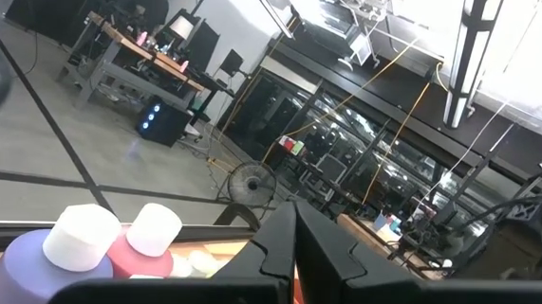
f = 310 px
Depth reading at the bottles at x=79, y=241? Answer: 0.20m
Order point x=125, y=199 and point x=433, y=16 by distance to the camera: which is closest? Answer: point x=125, y=199
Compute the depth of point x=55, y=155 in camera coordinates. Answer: 2.04m
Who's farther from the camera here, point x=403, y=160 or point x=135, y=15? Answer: point x=403, y=160
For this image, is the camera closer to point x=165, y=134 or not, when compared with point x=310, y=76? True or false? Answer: true
